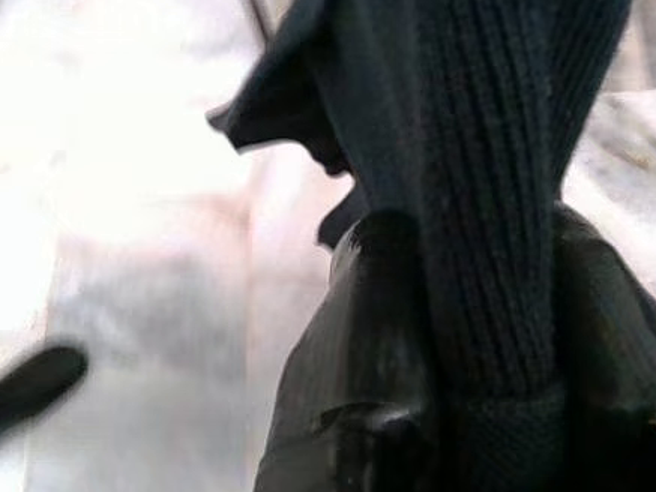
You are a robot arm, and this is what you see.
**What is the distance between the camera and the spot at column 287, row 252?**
Approximately 80.4 centimetres.

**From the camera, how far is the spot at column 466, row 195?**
Approximately 5.7 centimetres.

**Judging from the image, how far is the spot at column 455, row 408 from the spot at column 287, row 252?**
Approximately 74.6 centimetres.

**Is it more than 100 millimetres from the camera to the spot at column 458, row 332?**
No.

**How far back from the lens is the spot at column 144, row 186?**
Approximately 81.7 centimetres.

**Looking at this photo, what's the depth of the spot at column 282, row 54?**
Approximately 13.5 centimetres.

